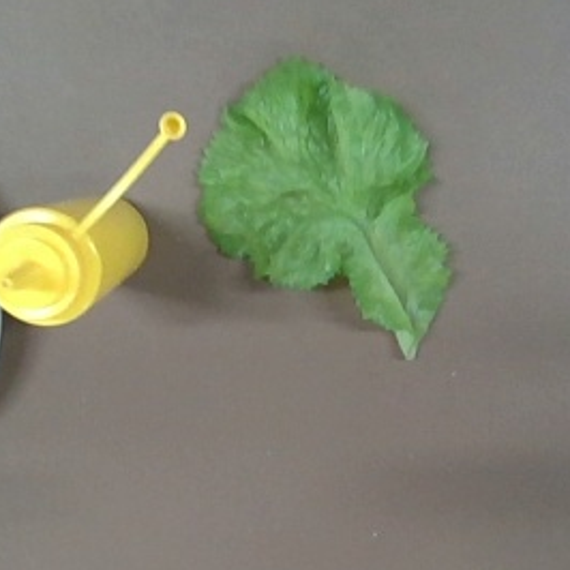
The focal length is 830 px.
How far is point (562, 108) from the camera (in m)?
0.44
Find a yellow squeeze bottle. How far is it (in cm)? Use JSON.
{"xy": [58, 256], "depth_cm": 31.8}
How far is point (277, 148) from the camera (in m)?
0.43
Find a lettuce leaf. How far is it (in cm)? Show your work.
Position in the image: (316, 170)
Edge pixels: (217, 130), (447, 255)
Size in pixels = √((447 - 217)² + (255 - 130)²) = 262 px
Actual size ≈ 14.1 cm
Distance from the camera = focal length · actual size / size in pixels = 830 · 14.1 / 262 = 44.7 cm
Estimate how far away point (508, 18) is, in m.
0.42
